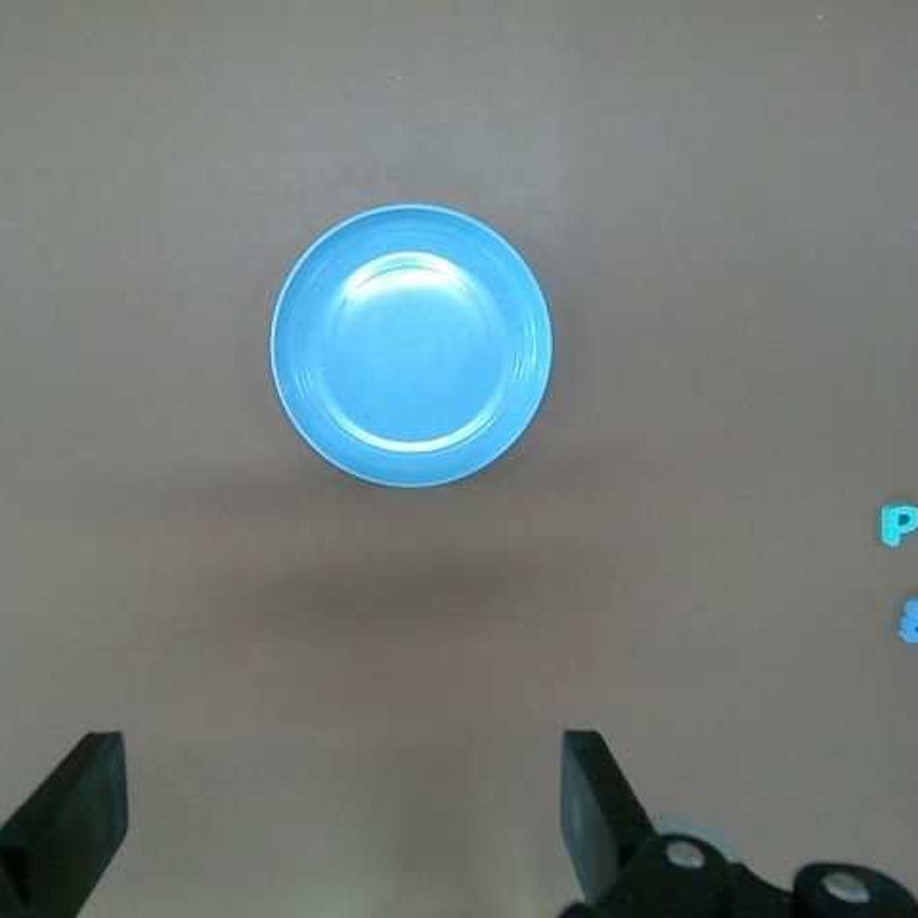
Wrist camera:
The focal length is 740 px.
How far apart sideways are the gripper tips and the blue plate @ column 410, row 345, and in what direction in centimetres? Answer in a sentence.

I'd say 2.2 cm right.

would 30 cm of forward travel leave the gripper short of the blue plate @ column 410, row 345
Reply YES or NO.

YES

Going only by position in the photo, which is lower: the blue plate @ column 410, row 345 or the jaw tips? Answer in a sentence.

The jaw tips are lower in the photo.

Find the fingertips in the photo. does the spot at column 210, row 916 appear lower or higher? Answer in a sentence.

The spot at column 210, row 916 is lower in the photo.

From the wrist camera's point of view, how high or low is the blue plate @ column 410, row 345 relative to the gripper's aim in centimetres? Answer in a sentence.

The blue plate @ column 410, row 345 is 11.7 cm up.

